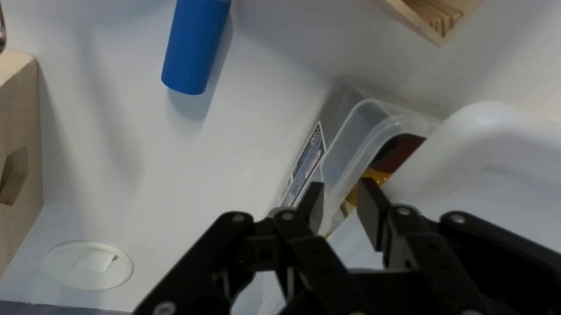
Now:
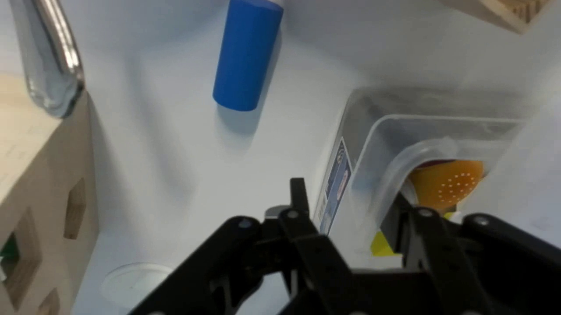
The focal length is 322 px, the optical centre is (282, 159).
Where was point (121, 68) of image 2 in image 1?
[72, 41]
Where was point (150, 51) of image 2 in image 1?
[102, 28]
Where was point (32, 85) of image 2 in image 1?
out of view
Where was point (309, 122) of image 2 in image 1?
[258, 113]
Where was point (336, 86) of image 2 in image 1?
[285, 81]
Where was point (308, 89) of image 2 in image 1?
[258, 81]
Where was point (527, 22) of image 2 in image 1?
[442, 35]
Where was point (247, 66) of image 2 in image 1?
[195, 51]
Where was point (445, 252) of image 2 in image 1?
on the gripper
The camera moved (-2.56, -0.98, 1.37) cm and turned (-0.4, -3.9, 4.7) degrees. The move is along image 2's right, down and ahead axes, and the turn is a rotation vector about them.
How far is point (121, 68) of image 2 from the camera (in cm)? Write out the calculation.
Same point in image 1: (72, 41)
Lens distortion: small
With the camera's turn undone = (72, 41) rotated by (0.4, 3.9, -4.7) degrees = (93, 59)
Disparity in x = 93 - 121 = -28 px
Pixels from centre = 93 - 282 = -189 px
Depth = (focal length * move right - pixels from centre * move ahead) / disparity = (322 * (-2.56) - (-189) * 1.37) / (-28) = (-824.32 - (-258.93)) / (-28) = -565.39 / (-28) = 20.2 cm
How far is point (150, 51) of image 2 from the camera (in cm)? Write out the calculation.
Same point in image 1: (102, 28)
Lens distortion: small
With the camera's turn undone = (102, 28) rotated by (0.4, 3.9, -4.7) degrees = (120, 44)
Disparity in x = 120 - 150 = -30 px
Pixels from centre = 120 - 282 = -162 px
Depth = (focal length * move right - pixels from centre * move ahead) / disparity = (322 * (-2.56) - (-162) * 1.37) / (-30) = (-824.32 - (-221.94)) / (-30) = -602.38 / (-30) = 20.1 cm
